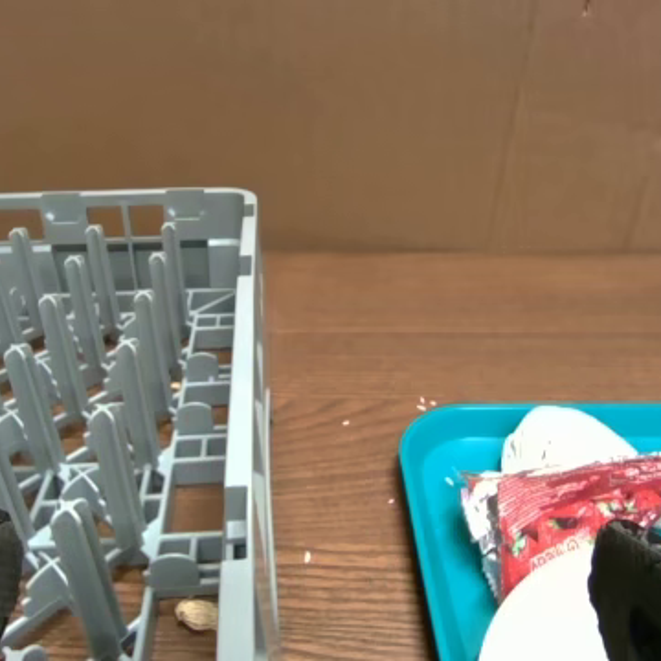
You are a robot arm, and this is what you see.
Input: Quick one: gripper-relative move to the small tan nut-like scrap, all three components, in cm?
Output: left: 4.8, down: 14.3, forward: 10.3
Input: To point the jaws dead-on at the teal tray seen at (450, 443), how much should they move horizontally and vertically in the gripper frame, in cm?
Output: right: 8.6, down: 14.7
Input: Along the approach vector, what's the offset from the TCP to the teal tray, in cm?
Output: 22.4
